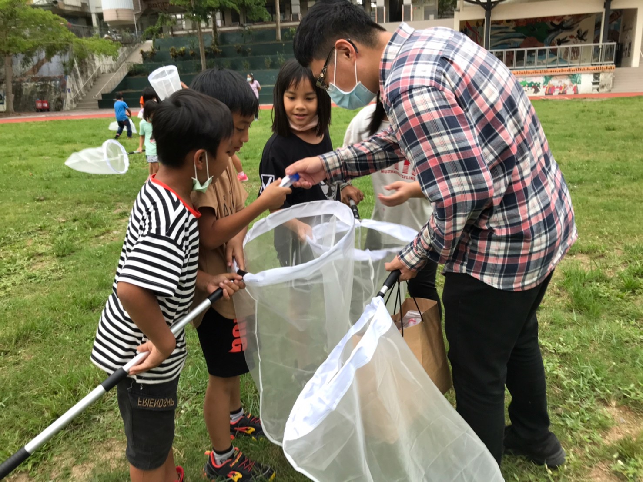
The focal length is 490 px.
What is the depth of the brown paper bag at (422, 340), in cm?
177.1
